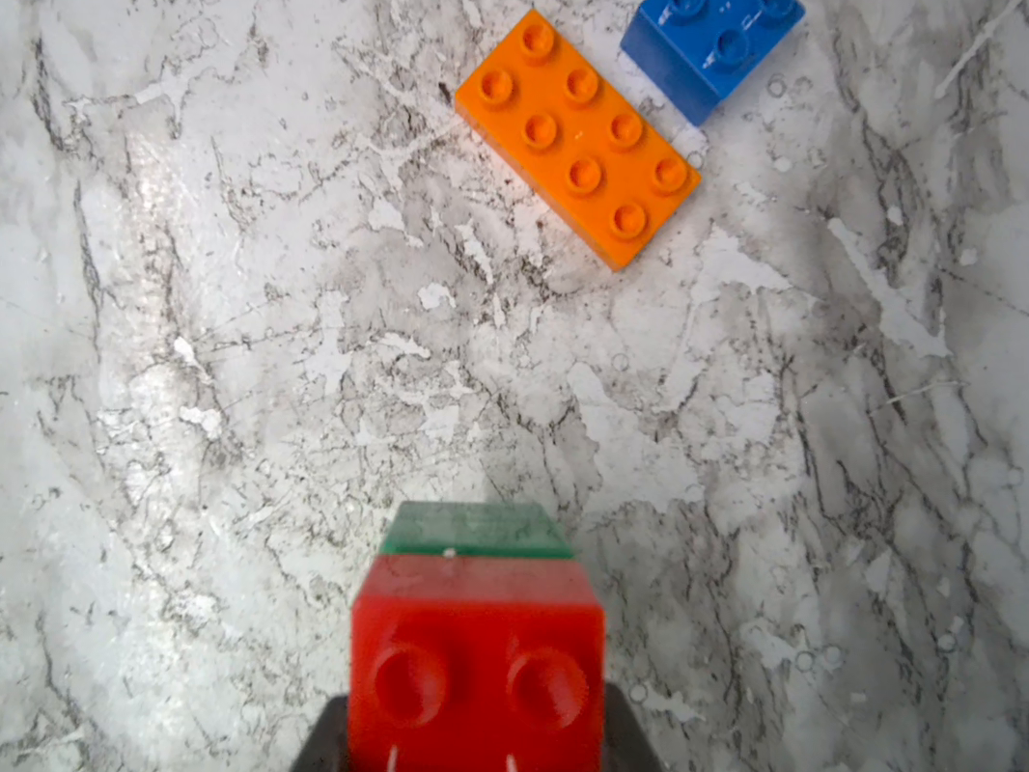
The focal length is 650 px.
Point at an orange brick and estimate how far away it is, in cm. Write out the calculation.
Location: (539, 101)
Edge pixels: (490, 55), (661, 226)
Span in the image = √((661 − 490)² + (226 − 55)²) = 242 px
Physical span ≈ 6.3 cm
Depth = focal length × physical span / span in the image = 650 × 6.3 / 242 = 16.9 cm
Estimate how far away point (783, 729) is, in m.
0.18
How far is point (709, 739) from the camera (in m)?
0.18
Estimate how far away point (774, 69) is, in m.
0.19
